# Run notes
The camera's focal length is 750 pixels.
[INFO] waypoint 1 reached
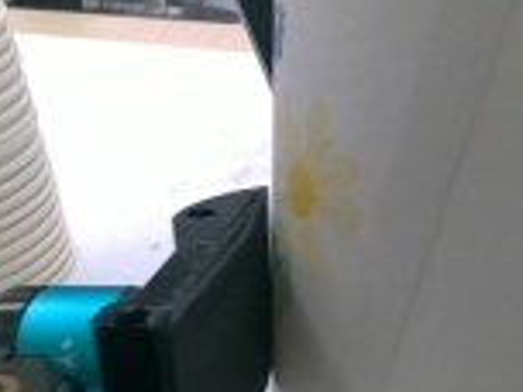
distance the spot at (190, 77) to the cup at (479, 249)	42.0 centimetres.
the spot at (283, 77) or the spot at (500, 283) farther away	The spot at (283, 77).
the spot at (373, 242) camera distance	7.5 centimetres.
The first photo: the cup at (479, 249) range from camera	6.9 centimetres.
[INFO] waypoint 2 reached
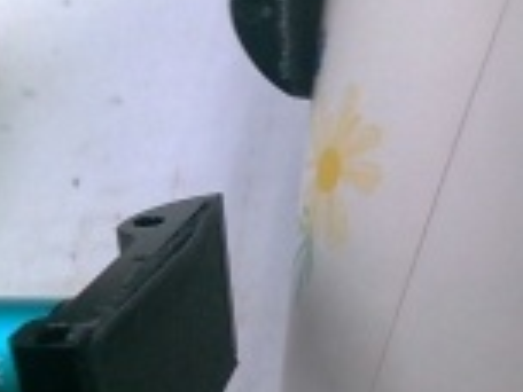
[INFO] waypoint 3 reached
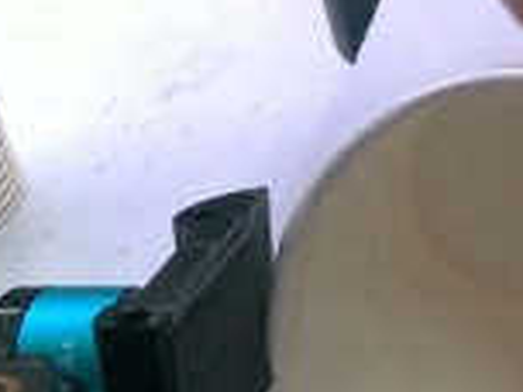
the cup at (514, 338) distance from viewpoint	13.3 centimetres.
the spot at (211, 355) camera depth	8.4 centimetres.
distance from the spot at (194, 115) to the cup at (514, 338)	25.8 centimetres.
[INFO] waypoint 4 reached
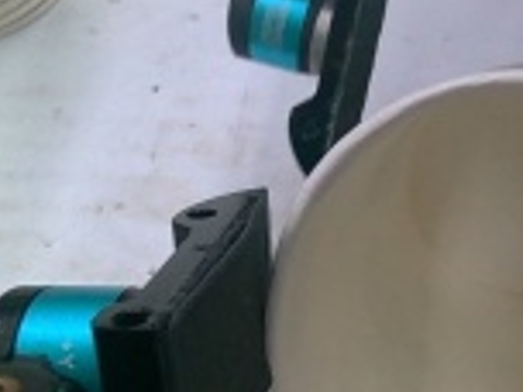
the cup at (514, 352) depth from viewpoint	13.2 centimetres.
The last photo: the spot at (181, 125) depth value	27.5 centimetres.
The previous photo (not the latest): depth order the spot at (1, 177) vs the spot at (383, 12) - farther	The spot at (383, 12).
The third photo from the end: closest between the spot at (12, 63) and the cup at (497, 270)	The cup at (497, 270).
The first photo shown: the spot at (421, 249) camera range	7.1 centimetres.
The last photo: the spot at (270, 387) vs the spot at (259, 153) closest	The spot at (270, 387).
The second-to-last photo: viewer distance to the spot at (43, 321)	9.1 centimetres.
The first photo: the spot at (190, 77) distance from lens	47.8 centimetres.
